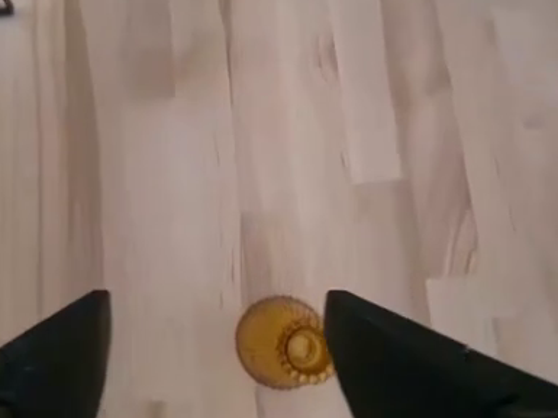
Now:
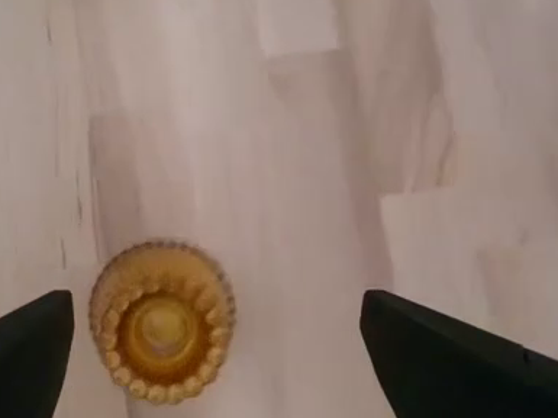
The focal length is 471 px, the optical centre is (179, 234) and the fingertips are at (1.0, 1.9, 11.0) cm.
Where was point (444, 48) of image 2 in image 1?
[473, 181]
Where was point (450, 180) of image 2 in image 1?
[474, 271]
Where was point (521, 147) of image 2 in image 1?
[524, 252]
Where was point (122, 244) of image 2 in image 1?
[258, 297]
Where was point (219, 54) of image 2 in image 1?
[324, 179]
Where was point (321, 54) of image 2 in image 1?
[390, 182]
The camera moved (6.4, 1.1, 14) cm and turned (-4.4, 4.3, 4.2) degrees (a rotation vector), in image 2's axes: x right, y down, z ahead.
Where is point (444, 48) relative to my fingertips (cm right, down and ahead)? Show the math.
Match in image 1: (473, 181)
Lens distortion: small
Without the rotation = (473, 181) rotated by (4.4, -4.3, -4.2) degrees = (424, 127)
Shift in y = 127 − 48 = 79 px
Pixels from centre = 127 − 234 = -107 px
Depth = (focal length × move down − pixels from centre × move ahead) ÷ shift = (471 × 1.1 − (-107) × 14) ÷ 79 = (518.1 − (-1498)) ÷ 79 = 2016.1 ÷ 79 = 25.5 cm
Right of the camera ≈ 14.5 cm
Down from the camera ≈ -10.2 cm
From the fingertips = (right, down, depth) − fingertips = (14.5, -10.2, 25.5) − (1.0, 1.9, 11.0) = (13.5, -12.1, 14.5) cm
Would the fingertips close on that exact spot? no
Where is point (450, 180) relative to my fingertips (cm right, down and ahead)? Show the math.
Match in image 1: (474, 271)
Lens distortion: small
Without the rotation = (474, 271) rotated by (4.4, -4.3, -4.2) degrees = (427, 214)
Shift in y = 214 − 180 = 34 px
Pixels from centre = 214 − 234 = -20 px
Depth = (focal length × move down − pixels from centre × move ahead) ÷ shift = (471 × 1.1 − (-20) × 14) ÷ 34 = (518.1 − (-280)) ÷ 34 = 798.1 ÷ 34 = 23.5 cm
Right of the camera ≈ 13.7 cm
Down from the camera ≈ -2.7 cm
From the fingertips = (right, down, depth) − fingertips = (13.7, -2.7, 23.5) − (1.0, 1.9, 11.0) = (12.7, -4.6, 12.5) cm
Would the fingertips close on that exact spot? no
